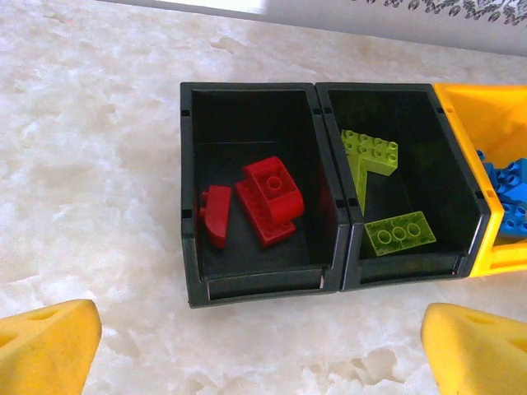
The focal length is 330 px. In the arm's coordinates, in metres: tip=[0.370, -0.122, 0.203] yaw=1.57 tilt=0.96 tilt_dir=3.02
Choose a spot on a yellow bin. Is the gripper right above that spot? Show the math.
Yellow bin: at (469, 107)
Going straight down, the gripper lands at: (220, 353)
Error right in the picture ~ 0.241 m
Error up in the picture ~ 0.230 m
Picture right, in the arm's axes = (cos(yaw), sin(yaw)) = (cos(1.57), sin(1.57)) = (0.001, 1.000)
Picture up, in the arm's axes = (-sin(yaw), cos(yaw)) = (-1.000, 0.001)
Move = error right * picture right + error up * picture up = 0.241 * (0.001, 1.000) + 0.230 * (-1.000, 0.001) = (-0.230, 0.241) m
Goal = tip + move = (0.370, -0.122) + (-0.230, 0.241) = (0.140, 0.119) m
Distance to move = sqrt((-0.230)**2 + 0.241**2) = 0.333 m
Lined up (within 0.02 m)? 0.333 >= 0.02, so no
